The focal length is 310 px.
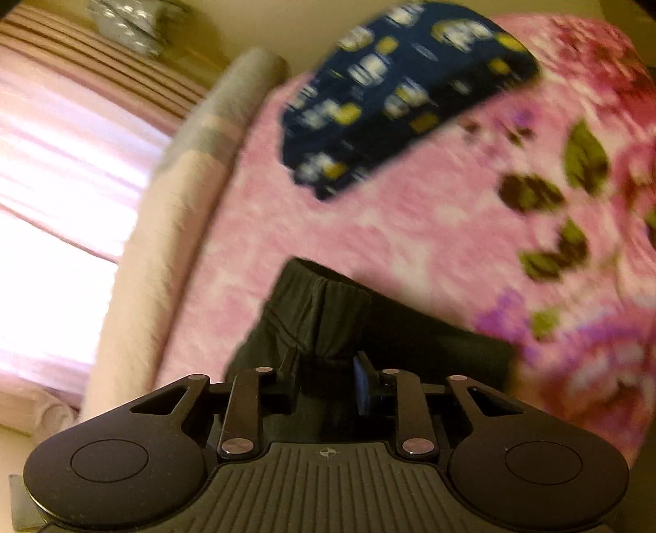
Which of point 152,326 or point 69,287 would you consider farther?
point 69,287

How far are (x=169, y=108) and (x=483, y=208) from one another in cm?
188.1

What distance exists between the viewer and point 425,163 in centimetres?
29.6

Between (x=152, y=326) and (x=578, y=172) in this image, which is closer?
(x=578, y=172)

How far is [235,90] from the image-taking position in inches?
26.20

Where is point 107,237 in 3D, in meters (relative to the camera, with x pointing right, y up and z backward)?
(-1.265, 0.187, -1.438)

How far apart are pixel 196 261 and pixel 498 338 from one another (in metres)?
0.636

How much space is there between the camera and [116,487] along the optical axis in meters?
0.035

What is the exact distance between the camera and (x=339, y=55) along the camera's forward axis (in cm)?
37.6

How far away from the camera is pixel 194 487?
1.61 inches

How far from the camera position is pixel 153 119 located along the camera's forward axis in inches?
57.18

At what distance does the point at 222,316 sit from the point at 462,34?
52.1 centimetres

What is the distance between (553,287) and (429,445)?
0.181 metres

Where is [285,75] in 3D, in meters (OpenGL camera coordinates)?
(-0.120, 0.541, -0.745)

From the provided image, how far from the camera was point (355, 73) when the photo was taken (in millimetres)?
334

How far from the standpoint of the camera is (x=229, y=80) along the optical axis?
27.10 inches
